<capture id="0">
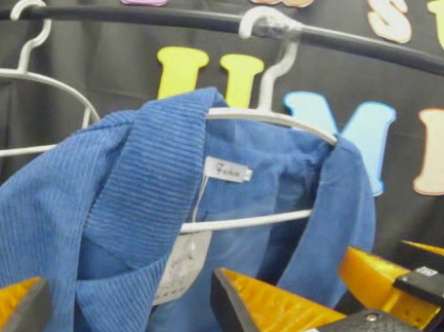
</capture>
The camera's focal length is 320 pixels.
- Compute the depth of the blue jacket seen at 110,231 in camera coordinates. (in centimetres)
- 21.2 centimeters.
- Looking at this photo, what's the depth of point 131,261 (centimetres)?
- 22.2 centimeters.
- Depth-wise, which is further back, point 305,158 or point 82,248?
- Point 305,158.
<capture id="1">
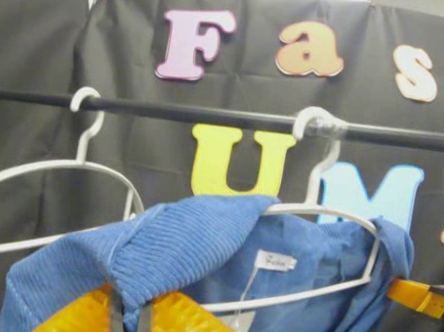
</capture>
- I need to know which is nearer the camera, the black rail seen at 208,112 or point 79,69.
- The black rail seen at 208,112.
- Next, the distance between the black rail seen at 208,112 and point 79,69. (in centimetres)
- 111.6 centimeters.
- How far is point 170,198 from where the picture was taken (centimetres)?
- 106.7 centimeters.
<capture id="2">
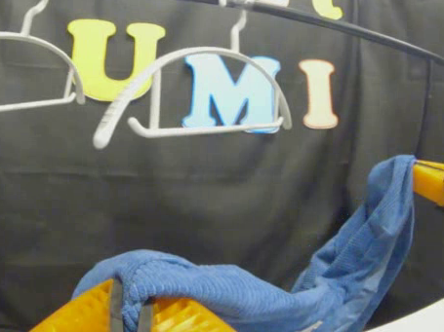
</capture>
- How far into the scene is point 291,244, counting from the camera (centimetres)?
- 131.5 centimeters.
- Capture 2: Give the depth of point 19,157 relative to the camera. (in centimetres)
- 85.7 centimeters.
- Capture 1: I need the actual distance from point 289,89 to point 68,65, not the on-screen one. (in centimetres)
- 95.5 centimeters.
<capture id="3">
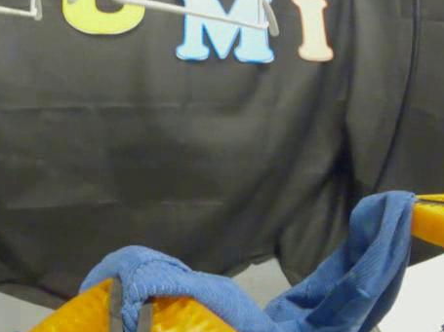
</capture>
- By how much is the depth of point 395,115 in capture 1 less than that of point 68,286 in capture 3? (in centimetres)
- 18.3 centimeters.
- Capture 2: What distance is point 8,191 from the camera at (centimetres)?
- 86.8 centimeters.
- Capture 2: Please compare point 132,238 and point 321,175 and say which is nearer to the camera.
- Point 132,238.
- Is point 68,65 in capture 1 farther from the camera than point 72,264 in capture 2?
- Yes.
